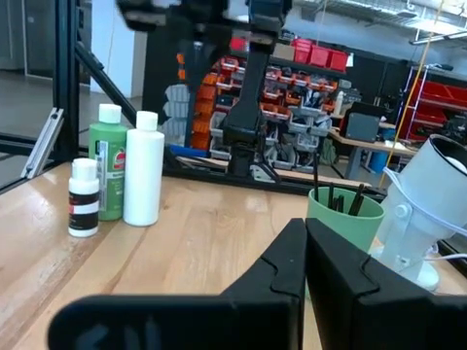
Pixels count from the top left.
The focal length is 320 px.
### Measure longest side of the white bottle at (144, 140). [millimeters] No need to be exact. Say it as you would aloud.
One hundred sixty-two millimetres

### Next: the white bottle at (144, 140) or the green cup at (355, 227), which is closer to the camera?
The green cup

